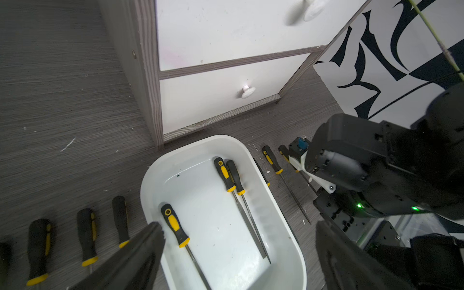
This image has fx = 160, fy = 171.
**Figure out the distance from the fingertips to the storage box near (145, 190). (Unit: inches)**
The gap is 6.0 inches.

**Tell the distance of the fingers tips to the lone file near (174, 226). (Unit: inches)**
Estimated at 6.8 inches.

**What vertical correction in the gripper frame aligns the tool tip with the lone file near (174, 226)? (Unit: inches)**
It's 4.7 inches down in the gripper's frame.

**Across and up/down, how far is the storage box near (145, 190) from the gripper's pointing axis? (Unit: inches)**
Move 4.4 inches left and 2.1 inches down.

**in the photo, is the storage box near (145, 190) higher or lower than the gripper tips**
The storage box near (145, 190) is higher in the photo.

